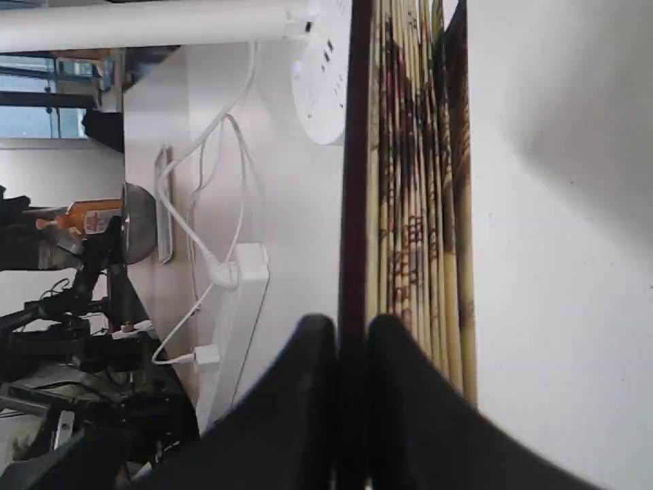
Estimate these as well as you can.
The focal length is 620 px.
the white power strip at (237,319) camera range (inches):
29.9
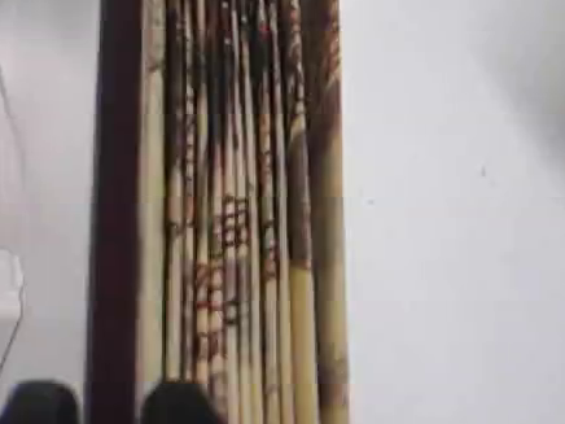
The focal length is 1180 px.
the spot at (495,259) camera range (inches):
13.2
